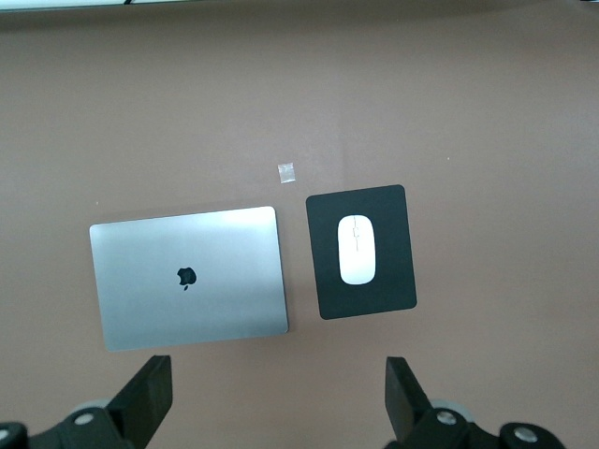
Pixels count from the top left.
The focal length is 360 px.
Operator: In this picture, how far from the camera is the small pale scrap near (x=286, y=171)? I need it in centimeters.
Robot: 59.3 centimeters.
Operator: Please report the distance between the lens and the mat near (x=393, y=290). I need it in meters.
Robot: 0.604 meters.
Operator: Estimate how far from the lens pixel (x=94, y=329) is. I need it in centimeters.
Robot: 60.5 centimeters.
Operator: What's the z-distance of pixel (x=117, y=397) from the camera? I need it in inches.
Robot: 4.6 inches.
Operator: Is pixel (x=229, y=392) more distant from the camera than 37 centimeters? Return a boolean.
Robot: True
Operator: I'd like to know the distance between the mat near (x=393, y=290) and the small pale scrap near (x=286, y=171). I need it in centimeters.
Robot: 26.5 centimeters.
